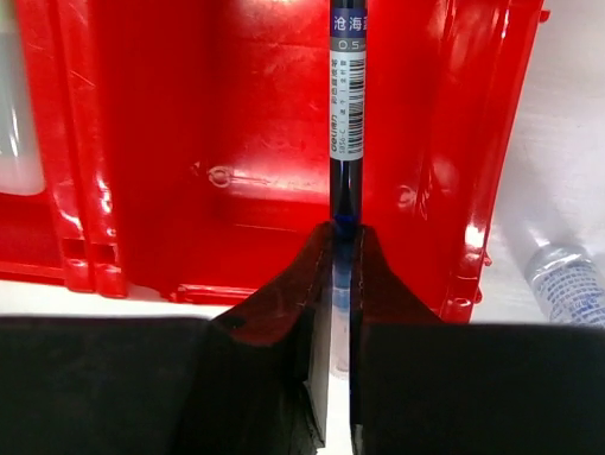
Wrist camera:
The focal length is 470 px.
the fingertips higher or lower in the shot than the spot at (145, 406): higher
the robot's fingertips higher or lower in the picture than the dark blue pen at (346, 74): lower
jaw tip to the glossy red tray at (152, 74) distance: 8cm
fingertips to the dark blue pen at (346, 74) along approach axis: 2cm
